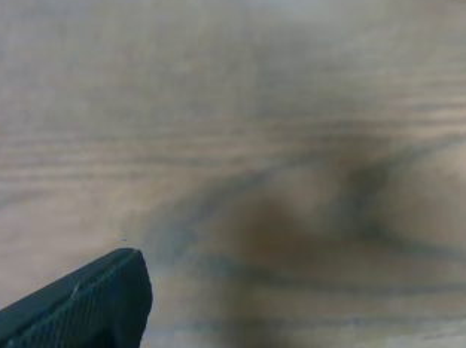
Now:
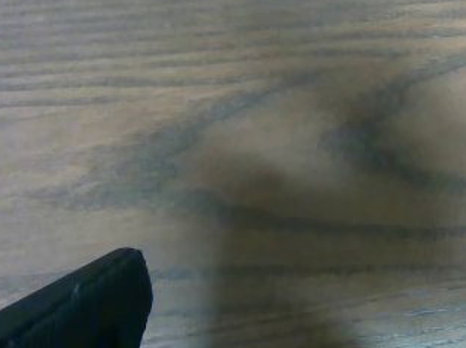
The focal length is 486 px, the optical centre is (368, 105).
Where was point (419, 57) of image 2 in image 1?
[398, 142]
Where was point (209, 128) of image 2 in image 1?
[223, 201]
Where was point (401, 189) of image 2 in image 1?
[382, 254]
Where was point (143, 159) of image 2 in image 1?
[167, 227]
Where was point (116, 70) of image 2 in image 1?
[147, 150]
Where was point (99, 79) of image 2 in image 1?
[131, 158]
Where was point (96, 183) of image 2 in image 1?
hidden
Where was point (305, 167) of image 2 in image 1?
[303, 234]
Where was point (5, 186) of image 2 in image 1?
[48, 249]
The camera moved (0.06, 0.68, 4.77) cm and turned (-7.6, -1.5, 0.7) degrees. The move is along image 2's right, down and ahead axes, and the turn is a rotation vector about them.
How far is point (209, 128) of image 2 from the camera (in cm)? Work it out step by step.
In image 1: (223, 201)
Lens distortion: small
With the camera's turn undone = (223, 201) rotated by (7.6, 1.5, -0.7) degrees = (240, 137)
Disparity in x = 240 - 209 = 31 px
Pixels from centre = 240 - 368 = -128 px
Depth = (focal length * move right - pixels from centre * move ahead) / disparity = (486 * 0.06 - (-128) * 4.77) / 31 = (29.16 - (-610.56)) / 31 = 639.72 / 31 = 20.6 cm
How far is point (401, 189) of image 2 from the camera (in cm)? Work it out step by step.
In image 1: (382, 254)
Lens distortion: small
With the camera's turn undone = (382, 254) rotated by (7.6, 1.5, -0.7) degrees = (396, 186)
Disparity in x = 396 - 401 = -5 px, too small to triangulate
Depth: about 20.0 cm
